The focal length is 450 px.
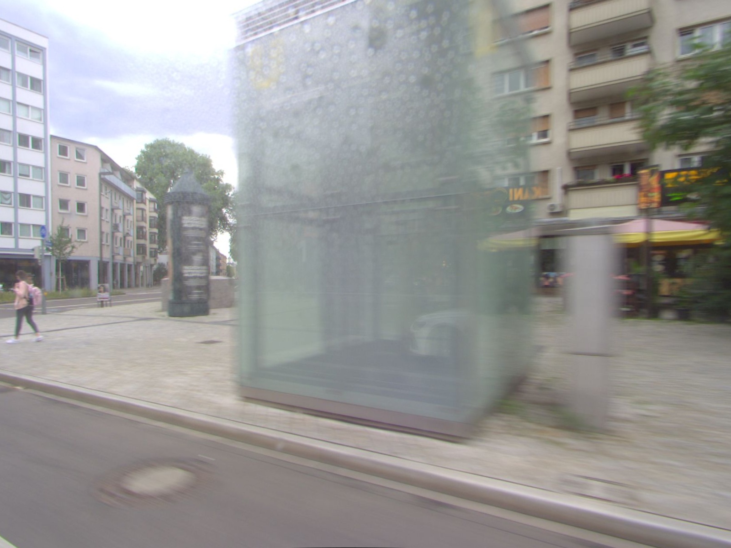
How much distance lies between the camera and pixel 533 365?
669 centimetres

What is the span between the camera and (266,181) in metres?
5.06

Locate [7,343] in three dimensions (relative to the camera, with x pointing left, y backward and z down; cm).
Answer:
(858, -1035, 159)

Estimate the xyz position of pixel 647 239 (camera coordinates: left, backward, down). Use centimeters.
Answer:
(-929, -1525, -107)

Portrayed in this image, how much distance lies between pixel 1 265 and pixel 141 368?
56106 mm

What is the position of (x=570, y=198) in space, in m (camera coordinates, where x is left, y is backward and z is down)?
(-9.81, -21.99, -3.46)

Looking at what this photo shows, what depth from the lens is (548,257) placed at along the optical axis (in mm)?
28281

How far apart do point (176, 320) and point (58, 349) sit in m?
5.79

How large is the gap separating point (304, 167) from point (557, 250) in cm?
2172

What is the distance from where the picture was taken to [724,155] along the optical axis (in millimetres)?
10886

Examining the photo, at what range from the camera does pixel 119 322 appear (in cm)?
1454

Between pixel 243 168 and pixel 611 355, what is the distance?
425 centimetres

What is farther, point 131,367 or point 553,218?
point 553,218

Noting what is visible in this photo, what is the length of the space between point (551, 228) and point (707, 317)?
10276 millimetres

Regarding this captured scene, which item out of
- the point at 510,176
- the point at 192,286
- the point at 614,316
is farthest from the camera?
the point at 192,286

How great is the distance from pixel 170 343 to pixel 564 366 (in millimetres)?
8409

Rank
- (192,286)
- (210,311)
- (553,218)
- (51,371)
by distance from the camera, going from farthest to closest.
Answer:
(553,218)
(210,311)
(192,286)
(51,371)

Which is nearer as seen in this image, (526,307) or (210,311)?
(526,307)

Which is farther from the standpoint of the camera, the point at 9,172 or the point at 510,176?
the point at 9,172

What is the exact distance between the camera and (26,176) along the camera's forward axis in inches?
1692

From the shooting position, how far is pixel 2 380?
22.3 feet

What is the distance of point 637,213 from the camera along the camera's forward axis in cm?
2067

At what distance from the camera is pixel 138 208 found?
67.2 meters
